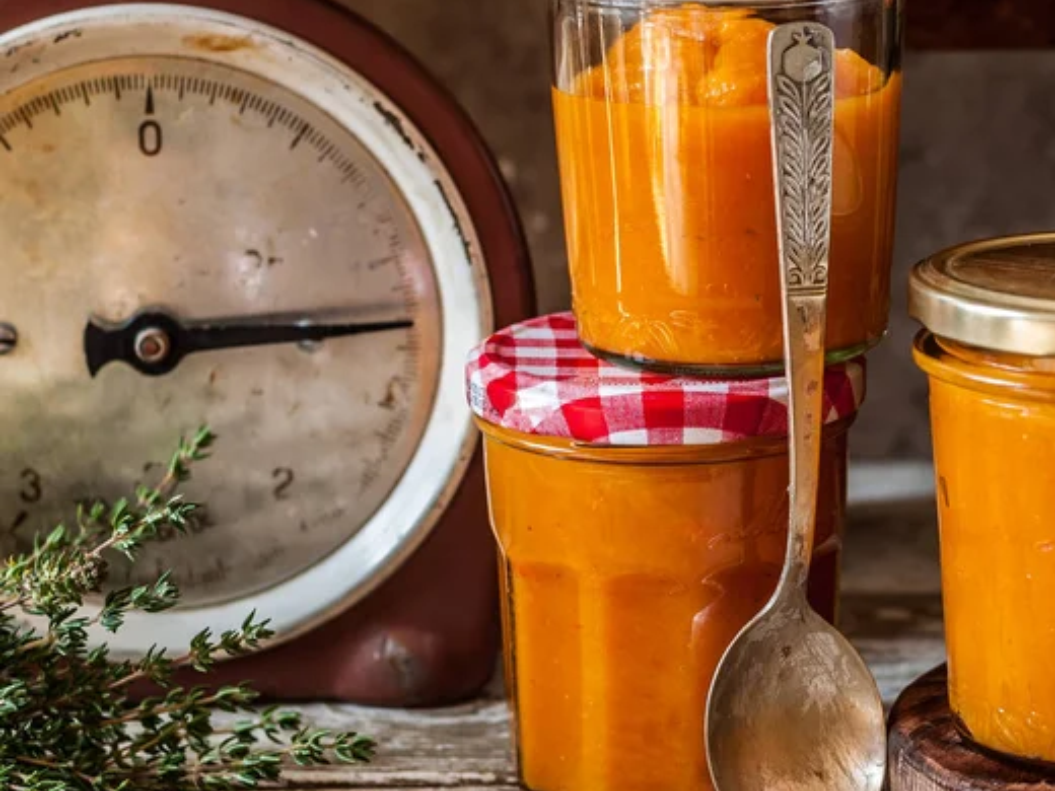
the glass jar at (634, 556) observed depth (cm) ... 62
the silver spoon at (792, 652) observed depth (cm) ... 62
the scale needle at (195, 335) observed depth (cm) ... 68
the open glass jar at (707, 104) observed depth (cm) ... 61
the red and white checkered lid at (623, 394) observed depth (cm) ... 62
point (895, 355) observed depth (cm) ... 86
